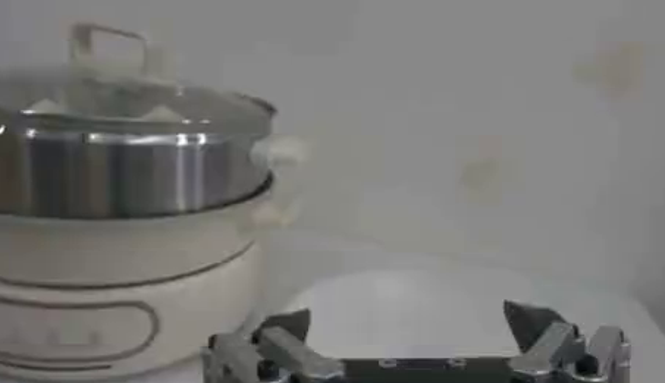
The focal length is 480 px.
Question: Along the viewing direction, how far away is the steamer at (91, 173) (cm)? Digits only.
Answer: 35.1

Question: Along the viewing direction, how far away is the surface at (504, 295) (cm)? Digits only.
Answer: 62.0

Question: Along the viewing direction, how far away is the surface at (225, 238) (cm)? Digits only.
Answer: 42.9

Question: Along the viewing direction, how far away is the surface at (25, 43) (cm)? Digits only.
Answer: 84.1

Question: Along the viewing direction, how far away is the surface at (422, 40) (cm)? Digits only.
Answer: 66.9

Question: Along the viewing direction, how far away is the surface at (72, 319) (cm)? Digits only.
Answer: 39.1

